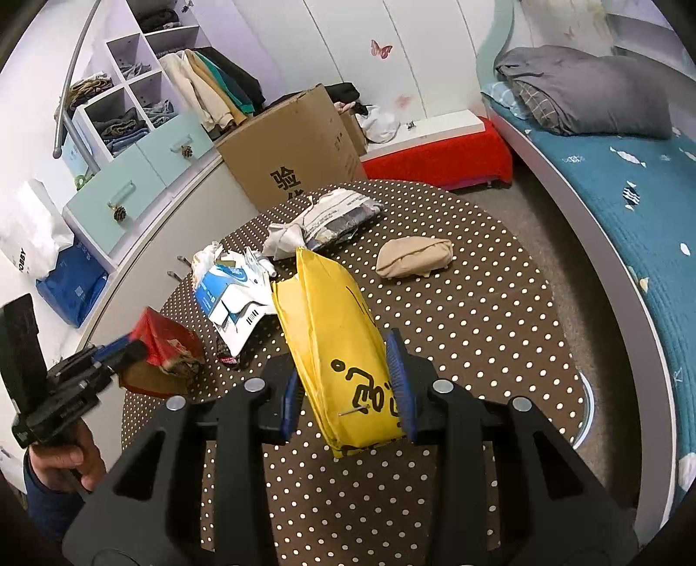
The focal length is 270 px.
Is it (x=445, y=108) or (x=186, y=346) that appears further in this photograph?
(x=445, y=108)

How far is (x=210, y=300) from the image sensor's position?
260 millimetres

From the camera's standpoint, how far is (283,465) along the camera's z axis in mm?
154

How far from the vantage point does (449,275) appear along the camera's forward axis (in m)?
0.21

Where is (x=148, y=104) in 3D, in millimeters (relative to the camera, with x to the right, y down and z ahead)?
(-957, -779, 817)

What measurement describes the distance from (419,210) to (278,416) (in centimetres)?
26.4

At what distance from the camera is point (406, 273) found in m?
0.22

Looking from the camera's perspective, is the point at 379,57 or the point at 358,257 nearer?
the point at 358,257

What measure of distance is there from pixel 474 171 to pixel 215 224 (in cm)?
126.6

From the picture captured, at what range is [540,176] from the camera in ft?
2.68

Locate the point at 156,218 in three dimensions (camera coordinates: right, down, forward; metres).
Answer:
(-0.699, -0.179, 0.774)

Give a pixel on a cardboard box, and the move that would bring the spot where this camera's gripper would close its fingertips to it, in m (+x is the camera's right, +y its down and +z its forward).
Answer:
[292, 153], offset (-0.225, -0.483, 0.826)

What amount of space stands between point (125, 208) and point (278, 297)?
3.110ft

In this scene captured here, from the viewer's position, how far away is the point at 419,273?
222 millimetres

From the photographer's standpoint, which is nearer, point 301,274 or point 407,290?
point 301,274

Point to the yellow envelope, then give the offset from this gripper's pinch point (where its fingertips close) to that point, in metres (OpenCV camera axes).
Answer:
(335, 344), offset (-0.006, -0.009, -0.034)

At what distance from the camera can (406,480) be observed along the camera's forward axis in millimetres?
121

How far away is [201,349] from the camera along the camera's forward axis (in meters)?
0.27

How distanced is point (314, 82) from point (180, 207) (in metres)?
1.08
